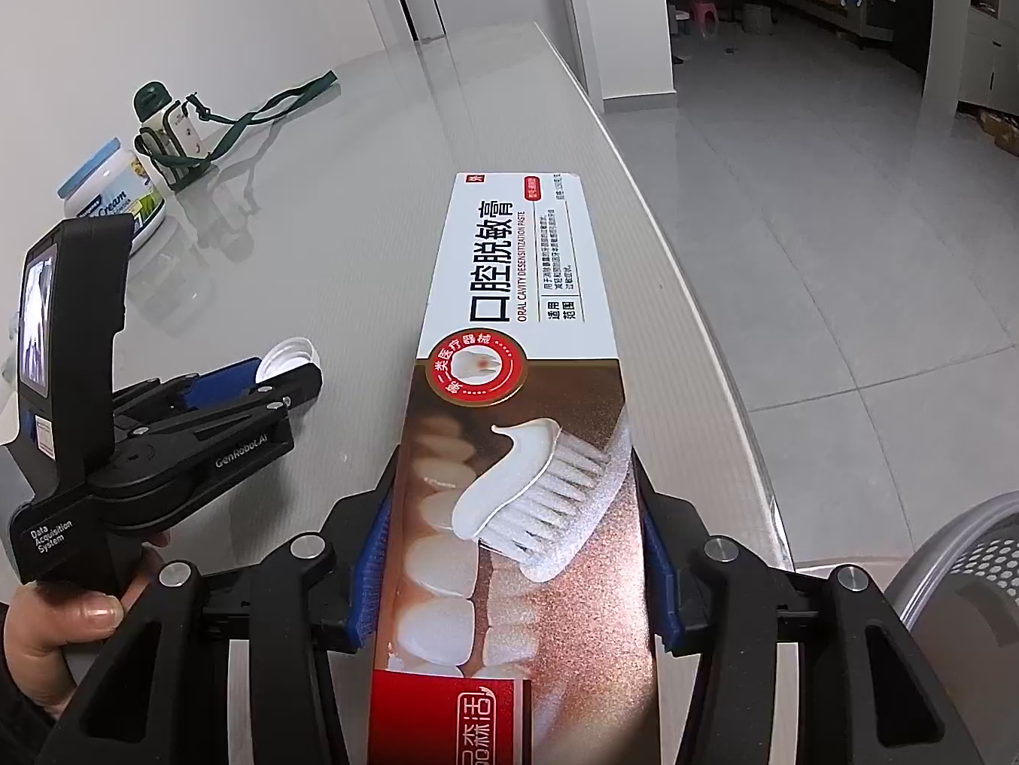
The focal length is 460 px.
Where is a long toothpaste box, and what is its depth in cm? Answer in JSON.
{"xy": [519, 442], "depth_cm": 9.7}
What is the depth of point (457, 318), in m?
0.119
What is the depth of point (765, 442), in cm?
88.9
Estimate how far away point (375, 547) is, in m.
0.081
